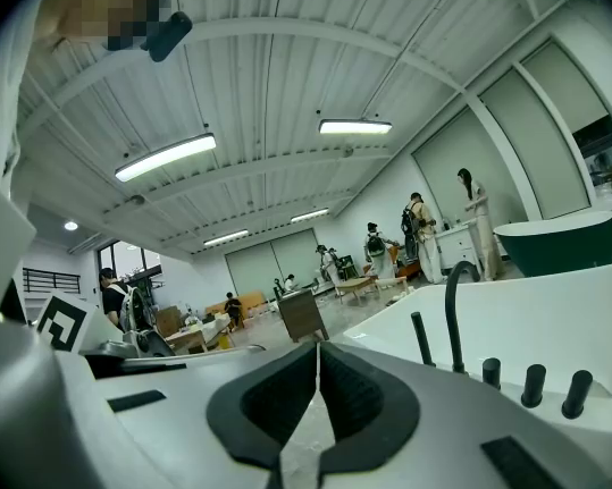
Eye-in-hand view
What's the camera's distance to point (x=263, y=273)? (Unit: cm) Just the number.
506.8

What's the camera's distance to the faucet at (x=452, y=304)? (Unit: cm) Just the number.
28.6

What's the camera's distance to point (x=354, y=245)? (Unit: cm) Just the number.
530.9

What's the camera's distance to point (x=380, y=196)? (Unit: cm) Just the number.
429.0

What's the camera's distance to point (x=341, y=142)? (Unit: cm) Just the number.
279.6

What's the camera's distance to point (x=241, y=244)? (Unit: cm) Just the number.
513.3

